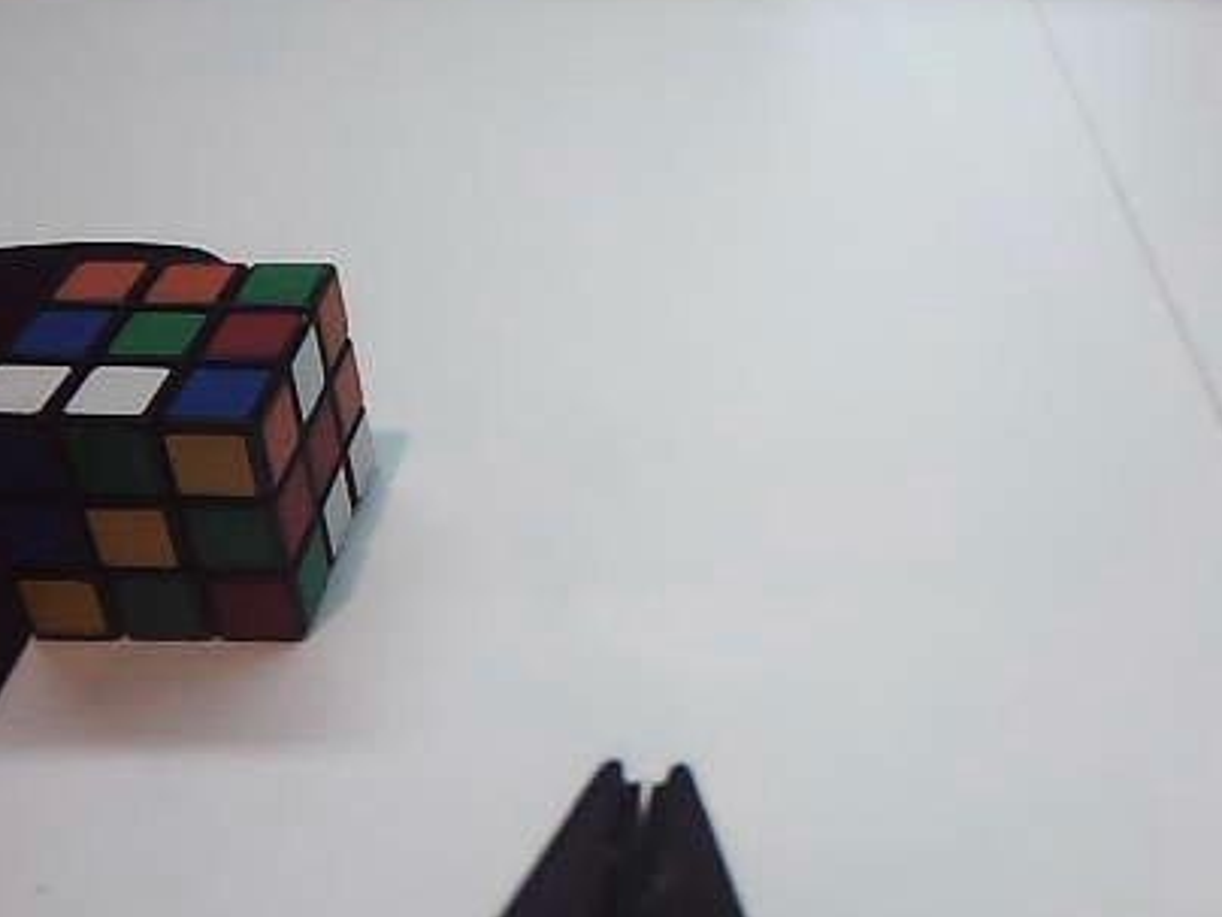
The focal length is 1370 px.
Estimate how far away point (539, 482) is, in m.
0.33
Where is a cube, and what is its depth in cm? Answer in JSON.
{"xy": [167, 431], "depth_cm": 25.8}
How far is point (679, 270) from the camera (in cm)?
41.1
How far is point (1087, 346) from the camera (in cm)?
38.1
